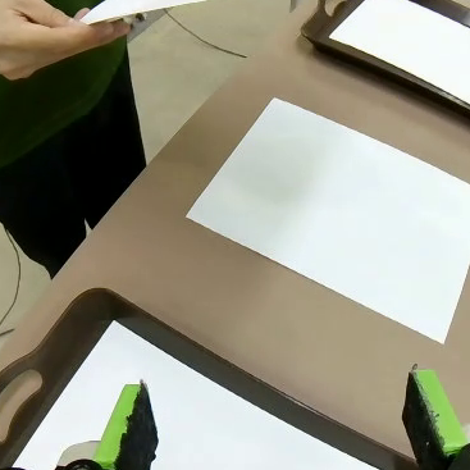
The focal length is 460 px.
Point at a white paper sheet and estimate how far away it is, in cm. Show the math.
Position in the image: (336, 205)
Edge pixels: (231, 155), (466, 269)
Span in pixels = √((466 − 231)² + (269 − 155)²) = 261 px
Physical span ≈ 29.5 cm
Distance from the camera = focal length × physical span ÷ span in pixels = 460 × 29.5 ÷ 261 = 52.0 cm
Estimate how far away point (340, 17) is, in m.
0.664
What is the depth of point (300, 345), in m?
0.425
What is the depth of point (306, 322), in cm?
43.6
